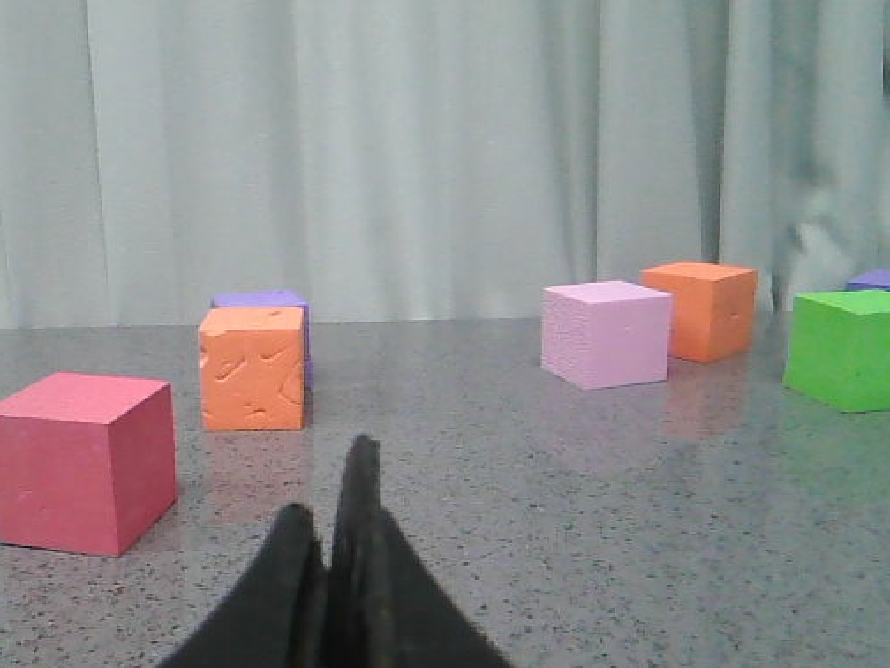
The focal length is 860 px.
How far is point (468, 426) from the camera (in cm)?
51.2
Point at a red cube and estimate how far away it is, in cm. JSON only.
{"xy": [82, 467], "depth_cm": 36.0}
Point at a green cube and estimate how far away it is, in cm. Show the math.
Pixel: (846, 361)
Opposite edges: (845, 292), (845, 409)
Span in pixels = 409 − 292 = 117 px
True span ≈ 7.4 cm
Distance from the camera = focal length × true span / span in pixels = 860 × 7.4 / 117 = 54.4 cm
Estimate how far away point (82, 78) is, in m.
0.746
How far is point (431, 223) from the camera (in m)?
0.772
